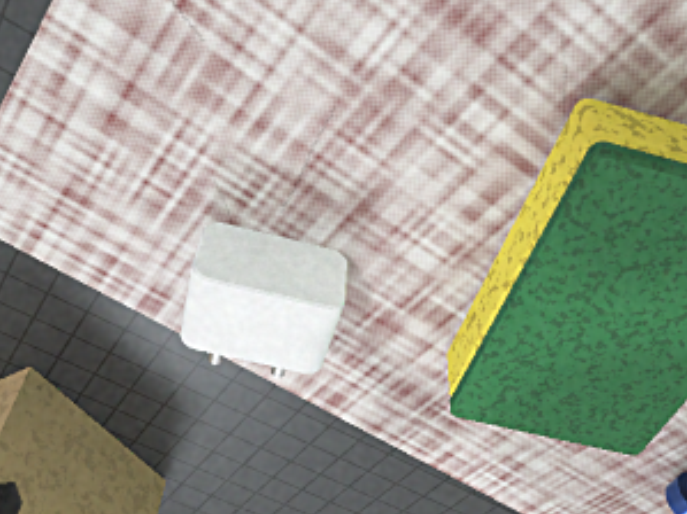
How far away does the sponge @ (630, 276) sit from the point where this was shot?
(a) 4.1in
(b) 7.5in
b
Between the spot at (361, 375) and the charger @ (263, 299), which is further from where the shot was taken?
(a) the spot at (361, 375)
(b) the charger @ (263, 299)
a
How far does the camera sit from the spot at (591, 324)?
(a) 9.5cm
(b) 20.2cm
b
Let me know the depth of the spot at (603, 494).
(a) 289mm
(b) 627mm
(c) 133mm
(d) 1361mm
a
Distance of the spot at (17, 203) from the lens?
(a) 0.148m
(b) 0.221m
b
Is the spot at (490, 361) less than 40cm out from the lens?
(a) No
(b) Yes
b
